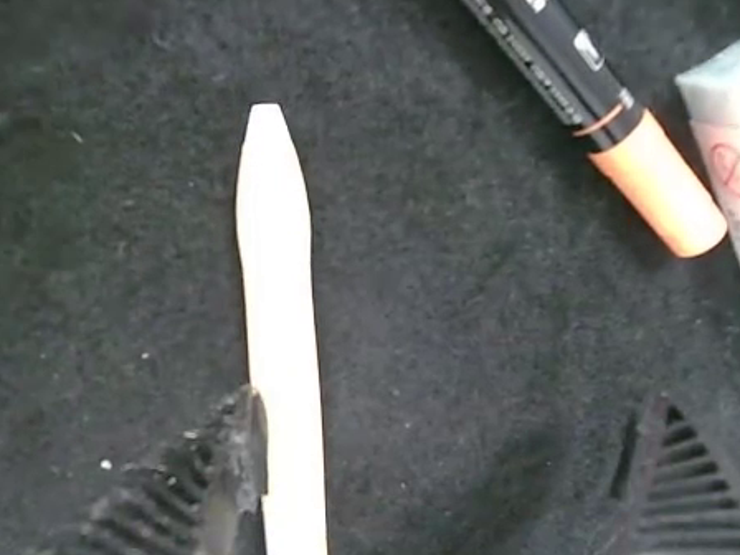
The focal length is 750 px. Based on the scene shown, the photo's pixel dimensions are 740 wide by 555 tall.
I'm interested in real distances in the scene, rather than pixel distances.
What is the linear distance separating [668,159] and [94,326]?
9.7cm

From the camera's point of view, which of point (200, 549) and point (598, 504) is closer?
point (200, 549)

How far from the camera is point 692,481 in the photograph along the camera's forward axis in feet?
0.317

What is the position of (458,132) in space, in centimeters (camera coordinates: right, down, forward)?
(1.4, -2.4, 12.5)

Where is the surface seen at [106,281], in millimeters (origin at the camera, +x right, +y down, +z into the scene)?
(-42, 1, 118)

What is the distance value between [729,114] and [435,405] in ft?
0.224

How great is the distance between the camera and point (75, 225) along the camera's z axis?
115mm

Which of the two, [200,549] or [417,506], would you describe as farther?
[417,506]

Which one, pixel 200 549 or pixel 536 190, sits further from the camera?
pixel 536 190

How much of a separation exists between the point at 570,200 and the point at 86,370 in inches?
3.42

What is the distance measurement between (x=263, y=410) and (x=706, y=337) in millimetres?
85

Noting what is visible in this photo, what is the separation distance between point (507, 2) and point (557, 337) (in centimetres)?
5.9

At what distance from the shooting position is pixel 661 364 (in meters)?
0.145

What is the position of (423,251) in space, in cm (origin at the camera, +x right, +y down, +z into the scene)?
(0.9, -0.4, 12.9)

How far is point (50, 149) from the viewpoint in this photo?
112mm

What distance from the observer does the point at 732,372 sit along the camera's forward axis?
0.149m

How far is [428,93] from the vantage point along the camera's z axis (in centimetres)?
12.3

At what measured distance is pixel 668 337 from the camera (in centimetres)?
14.4

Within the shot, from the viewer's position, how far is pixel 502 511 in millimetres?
146

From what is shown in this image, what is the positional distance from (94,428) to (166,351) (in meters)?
0.018

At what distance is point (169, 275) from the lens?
120 millimetres
